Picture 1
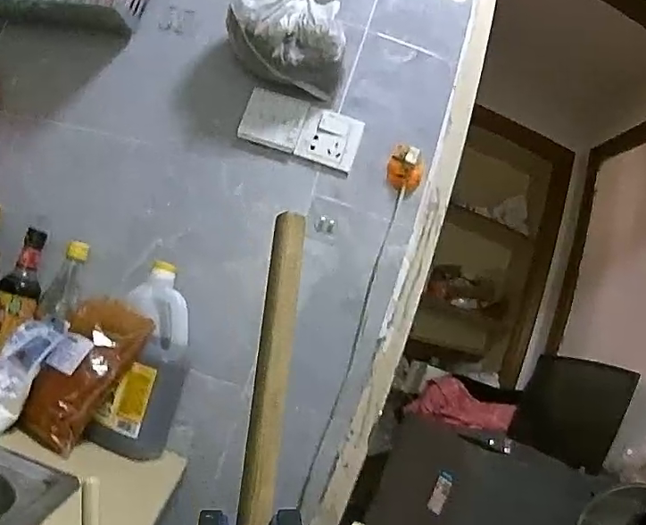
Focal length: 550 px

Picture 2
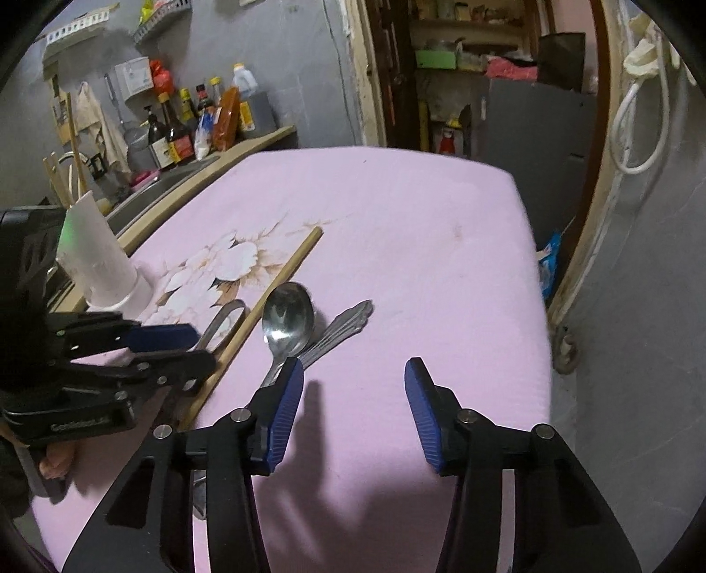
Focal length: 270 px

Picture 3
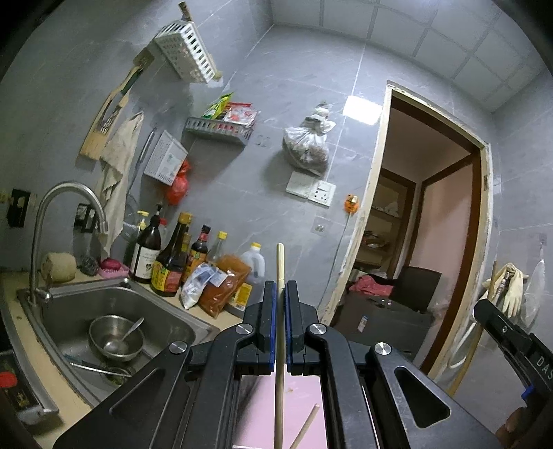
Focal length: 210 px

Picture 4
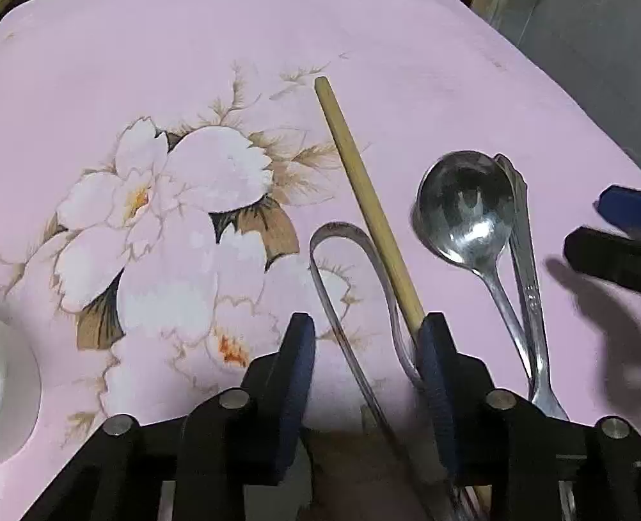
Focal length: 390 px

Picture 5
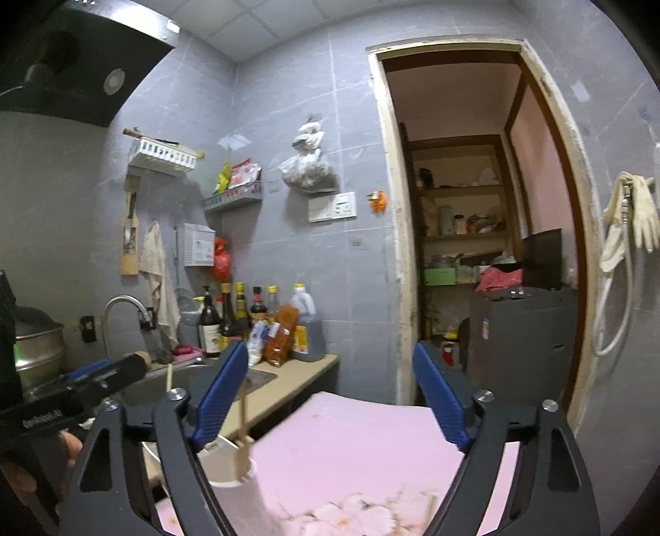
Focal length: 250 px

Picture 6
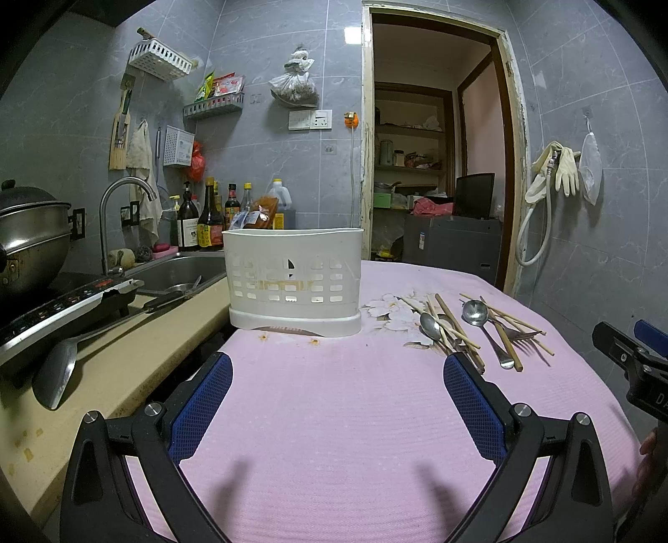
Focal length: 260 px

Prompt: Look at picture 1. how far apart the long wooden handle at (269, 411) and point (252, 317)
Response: 0.648 m

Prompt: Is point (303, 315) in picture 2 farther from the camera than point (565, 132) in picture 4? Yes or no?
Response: No

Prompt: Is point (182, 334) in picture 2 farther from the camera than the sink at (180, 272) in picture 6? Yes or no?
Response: No

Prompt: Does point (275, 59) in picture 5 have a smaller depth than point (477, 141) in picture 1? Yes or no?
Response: Yes

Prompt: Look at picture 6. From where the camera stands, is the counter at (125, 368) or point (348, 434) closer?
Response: Point (348, 434)

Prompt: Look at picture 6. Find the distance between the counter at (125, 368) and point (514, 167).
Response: 1.411 m

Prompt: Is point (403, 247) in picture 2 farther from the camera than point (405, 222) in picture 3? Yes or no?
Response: No

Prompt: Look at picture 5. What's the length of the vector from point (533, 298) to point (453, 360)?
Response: 0.842 m

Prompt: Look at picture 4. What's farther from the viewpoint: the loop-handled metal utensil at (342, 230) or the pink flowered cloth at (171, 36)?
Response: The pink flowered cloth

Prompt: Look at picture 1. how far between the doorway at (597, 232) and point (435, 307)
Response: 0.723 m

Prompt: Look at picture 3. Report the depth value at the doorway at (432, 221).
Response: 1.495 m

